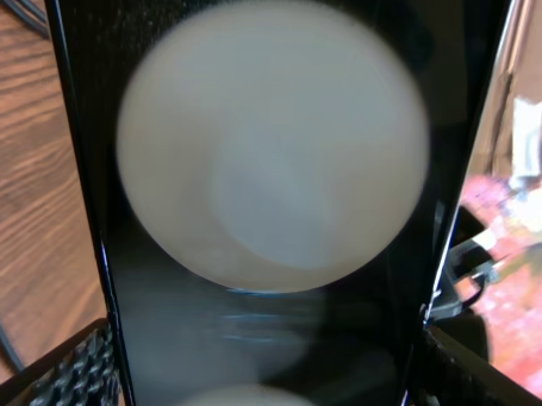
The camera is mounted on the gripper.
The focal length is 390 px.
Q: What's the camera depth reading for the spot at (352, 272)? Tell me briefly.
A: 7.9 cm or so.
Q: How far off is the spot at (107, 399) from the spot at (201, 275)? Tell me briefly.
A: approx 3.6 cm
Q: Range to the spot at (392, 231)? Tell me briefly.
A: Roughly 7.5 cm from the viewpoint.
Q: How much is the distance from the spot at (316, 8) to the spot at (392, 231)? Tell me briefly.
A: Best guess: 4.2 cm.
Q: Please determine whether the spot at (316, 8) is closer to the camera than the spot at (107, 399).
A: Yes
